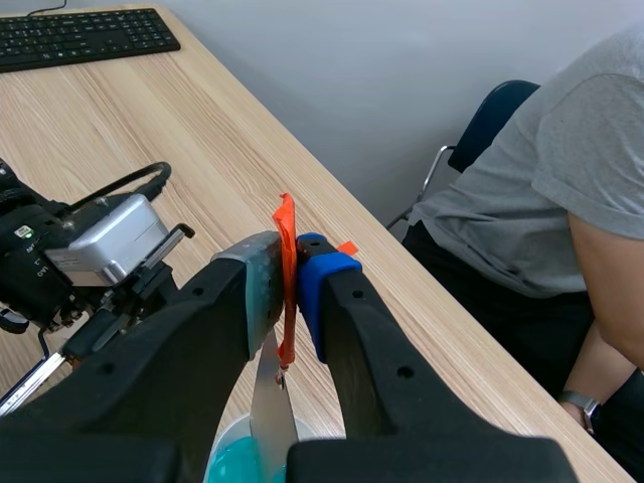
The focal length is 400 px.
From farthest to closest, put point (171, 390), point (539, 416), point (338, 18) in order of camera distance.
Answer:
point (338, 18)
point (539, 416)
point (171, 390)

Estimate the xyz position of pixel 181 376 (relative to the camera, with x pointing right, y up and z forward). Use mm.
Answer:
(-28, -26, 75)

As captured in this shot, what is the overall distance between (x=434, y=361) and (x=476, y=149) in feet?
1.77

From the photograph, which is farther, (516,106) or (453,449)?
(516,106)

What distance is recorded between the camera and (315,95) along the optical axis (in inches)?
35.88

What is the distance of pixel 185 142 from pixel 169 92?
0.12 m

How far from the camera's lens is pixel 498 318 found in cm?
77.7

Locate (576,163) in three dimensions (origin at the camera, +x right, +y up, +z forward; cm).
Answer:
(32.4, 9.9, 50.9)

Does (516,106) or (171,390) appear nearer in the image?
(171,390)

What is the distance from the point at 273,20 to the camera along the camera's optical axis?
78.2 centimetres

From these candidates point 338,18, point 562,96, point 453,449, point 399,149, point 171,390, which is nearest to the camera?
point 453,449

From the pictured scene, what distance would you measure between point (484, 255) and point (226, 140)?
496 mm

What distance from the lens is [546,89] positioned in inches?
23.41

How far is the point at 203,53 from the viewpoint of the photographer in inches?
28.01

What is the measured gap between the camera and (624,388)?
2.089 feet

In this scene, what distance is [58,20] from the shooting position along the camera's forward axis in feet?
2.10

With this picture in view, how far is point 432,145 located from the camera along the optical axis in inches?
39.96

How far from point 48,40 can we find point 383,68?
61.4cm

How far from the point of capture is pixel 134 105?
592 millimetres

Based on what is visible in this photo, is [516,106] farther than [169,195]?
Yes

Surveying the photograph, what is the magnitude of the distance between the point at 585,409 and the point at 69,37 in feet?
3.29

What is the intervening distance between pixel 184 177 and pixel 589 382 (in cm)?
70.4

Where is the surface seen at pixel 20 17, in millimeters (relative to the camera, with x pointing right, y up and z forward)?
(-488, 353, 619)
